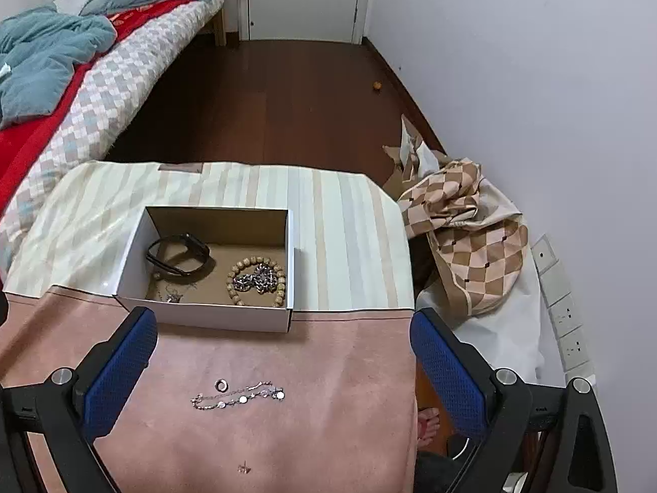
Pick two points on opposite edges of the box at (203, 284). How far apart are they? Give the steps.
Real size ~ 13.3 cm
Edge pixels: (202, 327), (207, 207)
Size in pixels = sqrt((207 - 202)**2 + (327 - 207)**2) = 120 px
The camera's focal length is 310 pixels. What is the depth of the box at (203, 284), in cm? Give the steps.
Depth = focal length * real size / size in pixels = 310 * 13.3 / 120 = 34.4 cm
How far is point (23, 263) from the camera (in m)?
0.348
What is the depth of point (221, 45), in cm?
195.4
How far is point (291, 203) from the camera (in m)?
0.437
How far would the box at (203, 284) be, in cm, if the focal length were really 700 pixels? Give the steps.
Depth = focal length * real size / size in pixels = 700 * 13.3 / 120 = 77.6 cm
